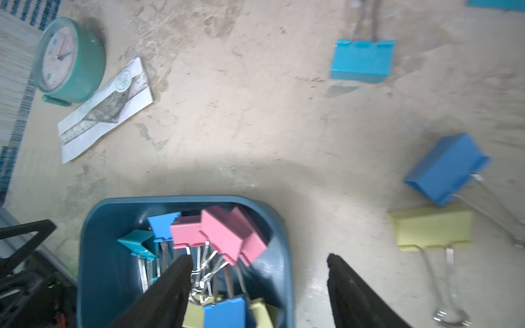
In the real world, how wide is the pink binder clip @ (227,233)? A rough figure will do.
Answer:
Close to 5 cm.
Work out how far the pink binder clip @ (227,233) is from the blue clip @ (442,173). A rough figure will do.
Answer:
approx 20 cm
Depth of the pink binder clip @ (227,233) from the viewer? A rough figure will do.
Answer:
It's 18 cm away.
